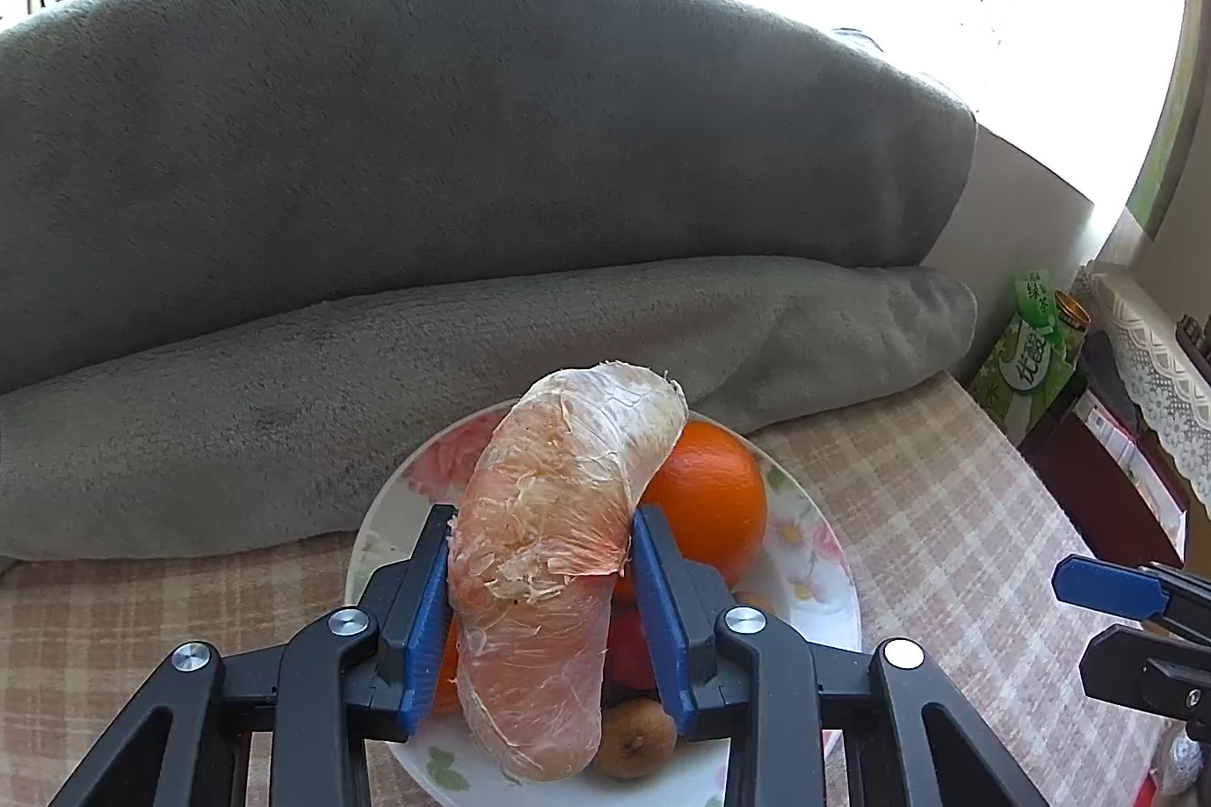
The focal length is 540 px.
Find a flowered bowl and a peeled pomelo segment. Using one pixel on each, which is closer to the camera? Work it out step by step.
Flowered bowl: at (822, 578), depth ≈ 17.7 cm
Peeled pomelo segment: at (549, 570), depth ≈ 9.5 cm
Compare the depths: 9.5 < 17.7
Answer: peeled pomelo segment
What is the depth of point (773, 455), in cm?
26.2
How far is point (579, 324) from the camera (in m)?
0.213
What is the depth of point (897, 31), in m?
1.012
